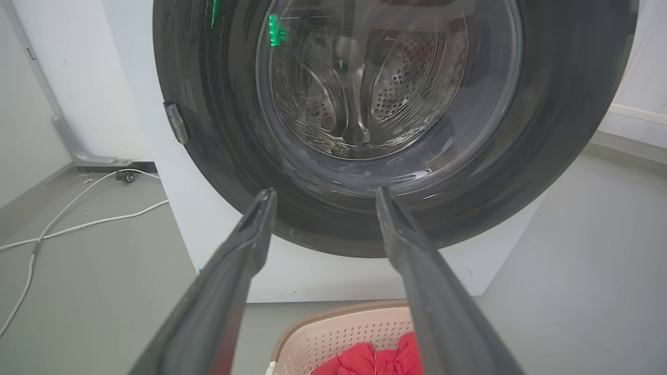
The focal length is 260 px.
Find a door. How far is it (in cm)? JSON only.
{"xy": [219, 129], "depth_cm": 30.2}
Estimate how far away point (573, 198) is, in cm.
95.4
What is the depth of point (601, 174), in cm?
110.4
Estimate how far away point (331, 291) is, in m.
0.536
